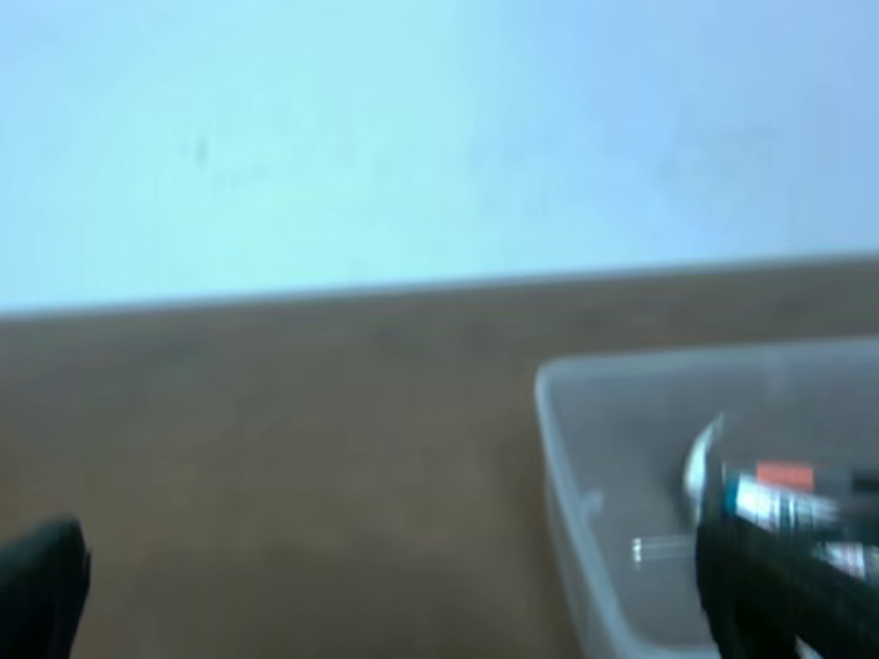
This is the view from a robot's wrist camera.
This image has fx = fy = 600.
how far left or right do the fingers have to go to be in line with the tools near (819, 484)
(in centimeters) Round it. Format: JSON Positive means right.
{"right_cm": 25}

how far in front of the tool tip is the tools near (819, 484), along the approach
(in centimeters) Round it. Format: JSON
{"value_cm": 21}

